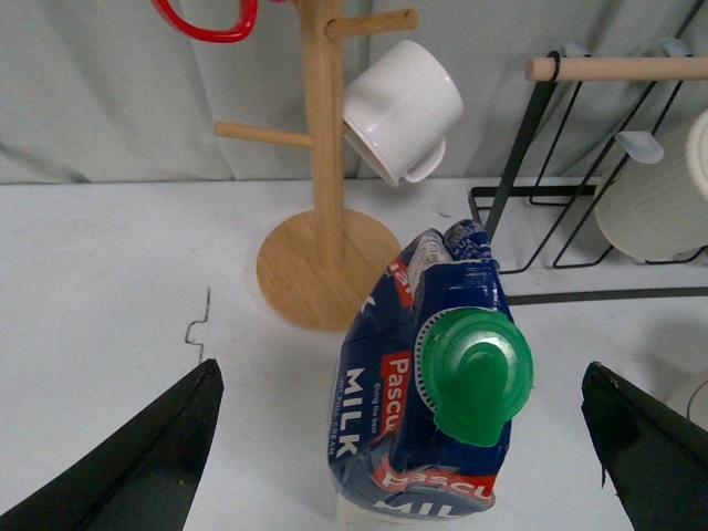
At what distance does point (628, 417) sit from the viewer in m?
0.084

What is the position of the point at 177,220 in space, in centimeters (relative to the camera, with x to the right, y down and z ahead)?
(-16.7, -4.9, 41.6)

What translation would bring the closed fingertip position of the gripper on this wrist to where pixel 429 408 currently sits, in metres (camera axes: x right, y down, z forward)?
(0.011, 0.015, 0.016)

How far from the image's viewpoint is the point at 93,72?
1.046 feet

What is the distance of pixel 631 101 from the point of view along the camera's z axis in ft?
1.156

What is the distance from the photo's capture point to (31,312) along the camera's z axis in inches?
14.01

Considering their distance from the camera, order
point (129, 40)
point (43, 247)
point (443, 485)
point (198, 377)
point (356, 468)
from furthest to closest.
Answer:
point (43, 247) > point (129, 40) > point (356, 468) > point (443, 485) > point (198, 377)

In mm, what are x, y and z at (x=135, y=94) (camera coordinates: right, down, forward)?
(-169, -138, 339)

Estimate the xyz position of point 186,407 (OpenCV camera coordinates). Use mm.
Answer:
(-31, 25, 81)

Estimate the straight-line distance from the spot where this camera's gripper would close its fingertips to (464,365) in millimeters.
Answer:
20

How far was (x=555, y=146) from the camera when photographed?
1.270 feet

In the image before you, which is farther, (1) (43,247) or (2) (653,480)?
(1) (43,247)

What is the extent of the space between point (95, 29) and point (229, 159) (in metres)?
0.142

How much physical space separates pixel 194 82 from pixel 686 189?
33.7cm

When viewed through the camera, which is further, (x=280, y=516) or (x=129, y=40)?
(x=129, y=40)

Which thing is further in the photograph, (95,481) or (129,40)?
(129,40)

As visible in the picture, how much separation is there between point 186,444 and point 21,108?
0.382 m

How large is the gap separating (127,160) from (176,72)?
11.9 cm

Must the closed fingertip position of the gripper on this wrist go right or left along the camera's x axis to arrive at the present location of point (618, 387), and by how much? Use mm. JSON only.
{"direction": "right", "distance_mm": 44}

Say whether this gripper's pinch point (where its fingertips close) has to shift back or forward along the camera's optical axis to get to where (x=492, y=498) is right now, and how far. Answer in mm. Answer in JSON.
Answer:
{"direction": "forward", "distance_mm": 35}

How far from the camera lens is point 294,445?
0.300 metres

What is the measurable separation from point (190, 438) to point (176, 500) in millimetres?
11

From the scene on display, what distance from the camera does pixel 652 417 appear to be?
0.079 meters

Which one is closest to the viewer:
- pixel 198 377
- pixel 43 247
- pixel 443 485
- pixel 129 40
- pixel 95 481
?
pixel 95 481

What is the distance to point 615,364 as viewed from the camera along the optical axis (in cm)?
34.1

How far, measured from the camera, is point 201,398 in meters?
0.087

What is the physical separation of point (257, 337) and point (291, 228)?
0.105 metres
